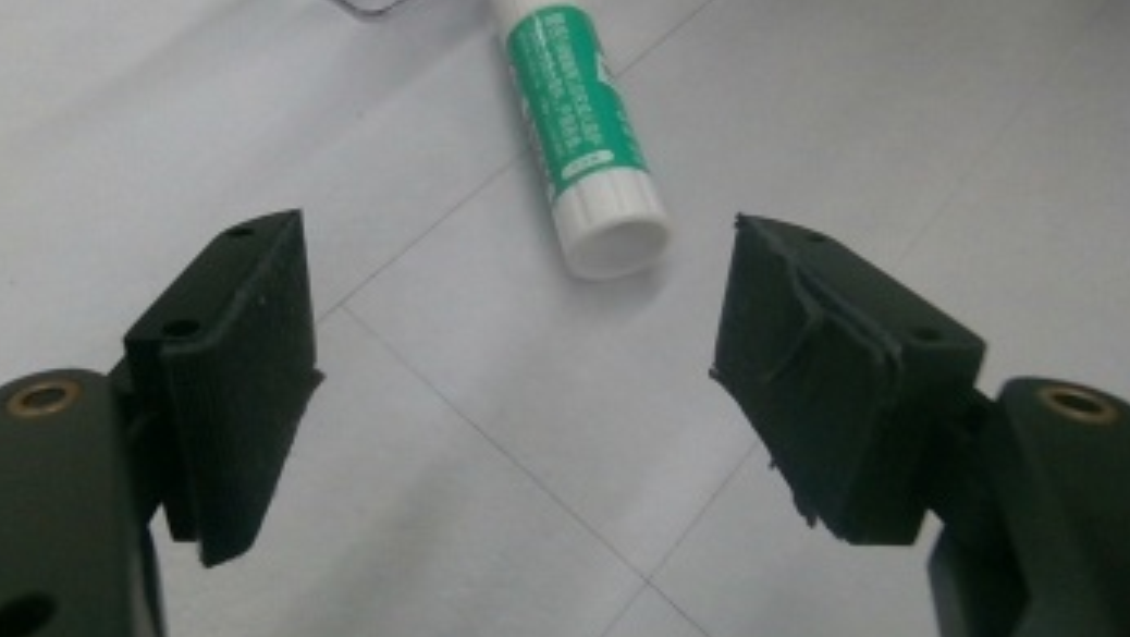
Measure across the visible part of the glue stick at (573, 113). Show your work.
Actual size ≈ 2.4 cm
Endpoints: (528, 127), (622, 100)
Apparent size = sqrt((622 - 528)^2 + (127 - 100)^2) = 98 px
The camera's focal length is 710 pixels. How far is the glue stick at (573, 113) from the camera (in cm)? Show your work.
Depth = focal length * actual size / apparent size = 710 * 2.4 / 98 = 17.4 cm
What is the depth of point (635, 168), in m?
0.16
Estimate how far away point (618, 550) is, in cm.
14.4
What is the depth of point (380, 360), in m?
0.17
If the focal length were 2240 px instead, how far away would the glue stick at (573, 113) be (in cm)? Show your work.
Depth = focal length * actual size / apparent size = 2240 * 2.4 / 98 = 54.9 cm
